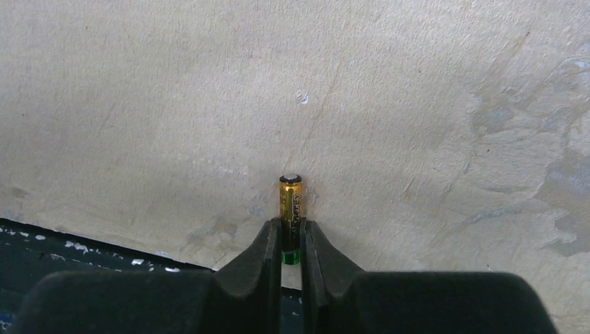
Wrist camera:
Prompt: Assess if pixel x=338, y=71 is at a larger distance from the camera than pixel x=18, y=187. Write 1 for yes and 0 for no.
Response: 0

Prompt: Could you estimate how far pixel x=544, y=204 is from the camera in millimeters?
Response: 136 mm

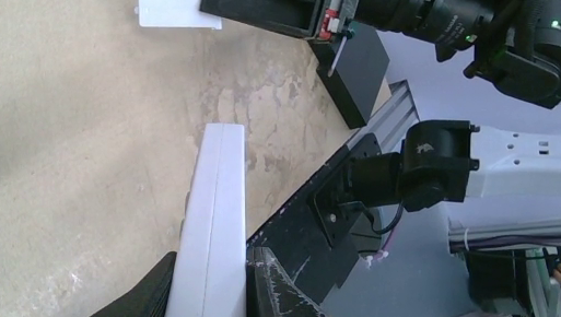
Prompt: Assess if pixel x=115, y=268 is at a larger distance from the camera than pixel x=253, y=162. Write 1 for yes and 0 for no.
Response: 0

Prompt: Could you estimate how far pixel x=249, y=141 is from the camera in millimeters?
Response: 465 mm

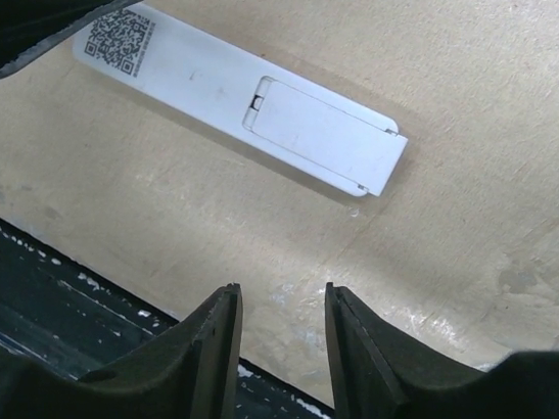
Prompt: Assess if pixel x=65, y=27 is at a larger distance from the camera than pixel x=554, y=240. Write 1 for yes and 0 for no.
Response: 0

Prompt: Could you estimate how far pixel x=170, y=9 is from the camera in millimeters?
Response: 210 mm

